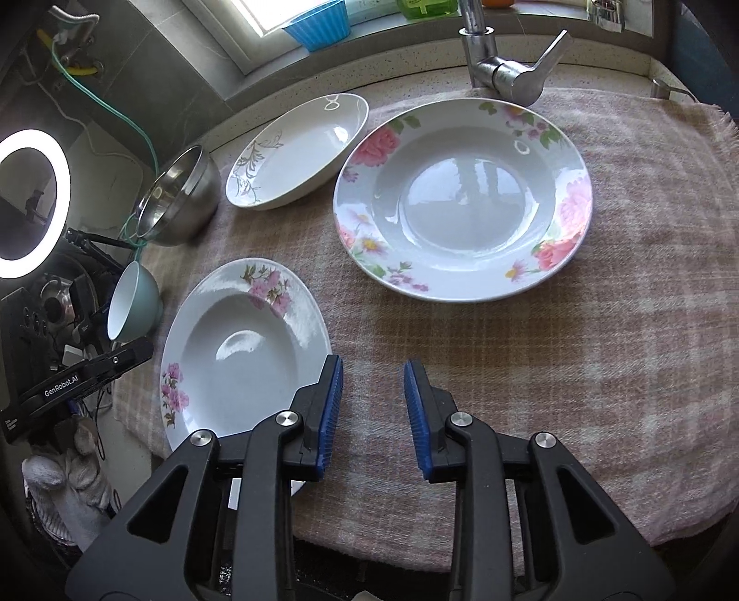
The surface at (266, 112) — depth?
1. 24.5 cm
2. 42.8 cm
2

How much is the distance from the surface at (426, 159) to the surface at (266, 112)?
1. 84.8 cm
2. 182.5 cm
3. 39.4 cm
3

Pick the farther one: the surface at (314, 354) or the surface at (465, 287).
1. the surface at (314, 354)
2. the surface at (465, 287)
1

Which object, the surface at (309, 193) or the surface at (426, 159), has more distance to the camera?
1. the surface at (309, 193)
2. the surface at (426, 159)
1

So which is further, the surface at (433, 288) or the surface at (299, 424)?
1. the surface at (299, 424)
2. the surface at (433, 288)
2

